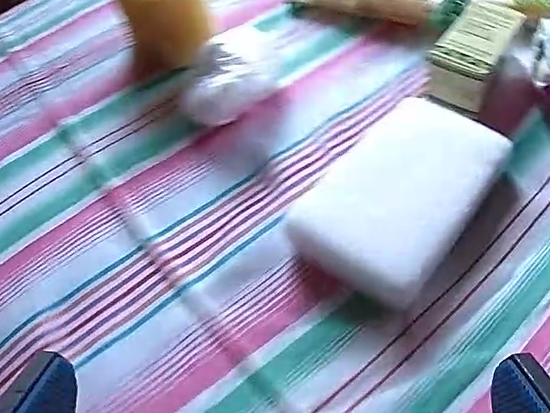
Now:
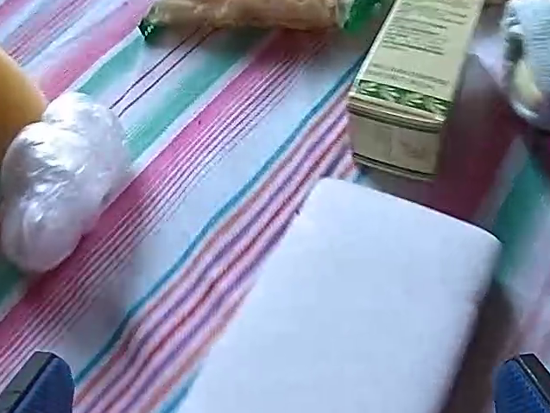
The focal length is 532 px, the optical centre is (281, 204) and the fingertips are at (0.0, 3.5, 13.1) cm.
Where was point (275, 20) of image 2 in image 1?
[385, 14]
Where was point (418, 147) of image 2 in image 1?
[469, 91]
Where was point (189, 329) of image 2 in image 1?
[310, 170]
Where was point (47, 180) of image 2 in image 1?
[233, 65]
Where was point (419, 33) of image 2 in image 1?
[478, 27]
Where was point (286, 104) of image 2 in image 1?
[387, 65]
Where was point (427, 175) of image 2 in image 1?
[472, 112]
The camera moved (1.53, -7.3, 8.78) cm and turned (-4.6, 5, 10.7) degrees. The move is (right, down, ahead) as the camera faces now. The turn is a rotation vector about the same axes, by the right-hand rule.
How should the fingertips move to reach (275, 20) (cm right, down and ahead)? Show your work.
Match in image 1: (385, 14)
Lens distortion: too large to triangulate
Estimated depth: about 21.8 cm
Right of the camera: about -0.3 cm
Down from the camera: about -7.9 cm
Offset = (right, down, depth) - fingertips = (-0.3, -7.9, 21.8) - (0.0, 3.5, 13.1) = (-0.3, -11.4, 8.7) cm
If I closed now, would that point be between the fingertips? no
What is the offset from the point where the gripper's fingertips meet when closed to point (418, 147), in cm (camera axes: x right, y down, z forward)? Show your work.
Match in image 1: (469, 91)
Lens distortion: too large to triangulate
Estimated depth: about 16.2 cm
Right of the camera = (x - centre x) * depth / focal length = (418 - 281) * 16.2 / 532 = 4.2 cm
Down from the camera = (y - centre y) * depth / focal length = (147 - 204) * 16.2 / 532 = -1.7 cm
Offset = (right, down, depth) - fingertips = (4.2, -1.7, 16.2) - (0.0, 3.5, 13.1) = (4.2, -5.2, 3.1) cm
If I closed now, would that point be between the fingertips? no
